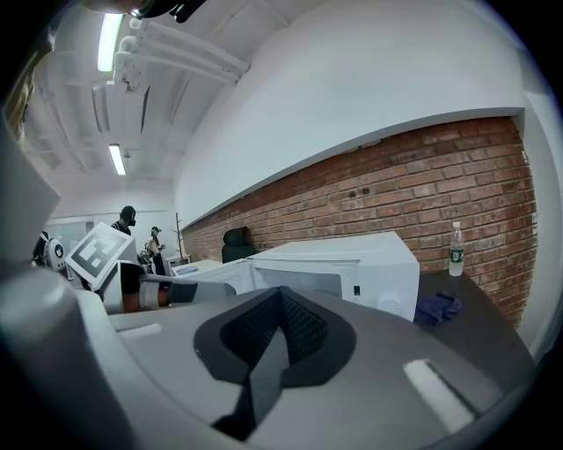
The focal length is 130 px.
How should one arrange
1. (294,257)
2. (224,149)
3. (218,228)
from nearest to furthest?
(294,257)
(224,149)
(218,228)

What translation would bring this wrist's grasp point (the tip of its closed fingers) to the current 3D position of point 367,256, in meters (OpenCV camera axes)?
(0.172, 0.011, 0.122)

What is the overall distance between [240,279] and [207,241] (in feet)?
6.779

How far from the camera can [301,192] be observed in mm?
855

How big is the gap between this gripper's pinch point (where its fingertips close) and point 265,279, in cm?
38.8

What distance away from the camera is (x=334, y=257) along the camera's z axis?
268 millimetres

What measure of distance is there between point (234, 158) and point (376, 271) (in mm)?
1276

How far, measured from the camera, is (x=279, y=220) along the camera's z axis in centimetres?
100.3

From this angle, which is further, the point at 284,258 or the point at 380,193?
the point at 380,193

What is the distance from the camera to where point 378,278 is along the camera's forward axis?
187mm

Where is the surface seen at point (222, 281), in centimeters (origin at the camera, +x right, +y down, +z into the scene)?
(-17.7, 17.3, 35.5)

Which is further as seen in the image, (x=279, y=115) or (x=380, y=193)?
(x=279, y=115)

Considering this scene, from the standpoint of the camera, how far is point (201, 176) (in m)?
1.678

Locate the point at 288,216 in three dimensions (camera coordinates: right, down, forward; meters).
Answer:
(0.043, -0.046, 0.945)

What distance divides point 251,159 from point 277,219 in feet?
1.662

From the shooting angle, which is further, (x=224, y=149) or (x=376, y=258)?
(x=224, y=149)

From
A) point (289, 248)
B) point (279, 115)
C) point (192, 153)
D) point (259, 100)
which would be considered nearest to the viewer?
point (289, 248)

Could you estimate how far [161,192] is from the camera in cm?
335.7

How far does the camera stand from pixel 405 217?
49.7 cm

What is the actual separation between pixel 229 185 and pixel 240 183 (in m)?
0.204

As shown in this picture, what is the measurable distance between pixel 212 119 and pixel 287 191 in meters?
1.658

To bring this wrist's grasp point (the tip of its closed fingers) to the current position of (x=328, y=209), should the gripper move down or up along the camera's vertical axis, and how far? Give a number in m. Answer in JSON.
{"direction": "up", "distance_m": 0.132}

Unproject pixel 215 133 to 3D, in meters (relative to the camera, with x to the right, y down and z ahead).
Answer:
(-0.837, -1.125, 1.371)

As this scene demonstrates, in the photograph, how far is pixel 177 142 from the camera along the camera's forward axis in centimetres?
217.5

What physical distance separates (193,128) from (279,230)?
2697mm

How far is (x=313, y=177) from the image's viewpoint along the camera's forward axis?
2.581 ft

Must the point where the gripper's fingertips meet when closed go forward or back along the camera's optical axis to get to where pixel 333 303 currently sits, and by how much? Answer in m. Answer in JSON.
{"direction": "back", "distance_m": 0.028}
